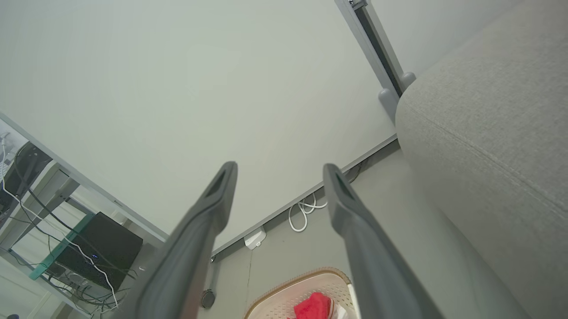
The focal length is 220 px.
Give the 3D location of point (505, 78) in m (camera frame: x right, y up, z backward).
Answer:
(0.264, 0.093, -0.242)

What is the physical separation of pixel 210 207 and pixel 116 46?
696mm

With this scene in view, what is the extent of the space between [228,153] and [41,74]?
1.840ft

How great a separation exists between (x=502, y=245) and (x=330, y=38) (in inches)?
22.07

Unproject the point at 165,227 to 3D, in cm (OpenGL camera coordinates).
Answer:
(-46.5, -28.0, -85.4)

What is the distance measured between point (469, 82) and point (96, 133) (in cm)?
91.1

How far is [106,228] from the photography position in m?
1.632

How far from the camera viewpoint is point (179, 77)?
59.9 cm

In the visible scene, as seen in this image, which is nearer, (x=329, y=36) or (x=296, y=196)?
(x=329, y=36)

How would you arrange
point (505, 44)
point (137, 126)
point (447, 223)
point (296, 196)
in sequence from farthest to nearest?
point (296, 196)
point (137, 126)
point (447, 223)
point (505, 44)

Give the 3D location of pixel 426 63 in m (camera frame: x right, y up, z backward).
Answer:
(0.428, 0.278, -0.629)

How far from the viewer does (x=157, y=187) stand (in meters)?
0.763

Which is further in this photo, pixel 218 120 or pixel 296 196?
pixel 296 196

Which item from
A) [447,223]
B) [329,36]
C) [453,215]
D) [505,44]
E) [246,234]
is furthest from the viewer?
[246,234]

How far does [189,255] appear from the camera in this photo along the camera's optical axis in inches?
2.44

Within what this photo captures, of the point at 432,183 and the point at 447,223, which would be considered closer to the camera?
the point at 432,183

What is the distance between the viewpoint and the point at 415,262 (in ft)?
1.621

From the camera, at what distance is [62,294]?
4.734 feet

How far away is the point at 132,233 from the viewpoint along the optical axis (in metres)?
1.825

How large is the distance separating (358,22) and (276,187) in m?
0.567

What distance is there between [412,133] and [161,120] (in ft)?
2.155

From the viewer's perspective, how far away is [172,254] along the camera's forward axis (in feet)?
0.198

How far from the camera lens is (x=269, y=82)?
2.041ft
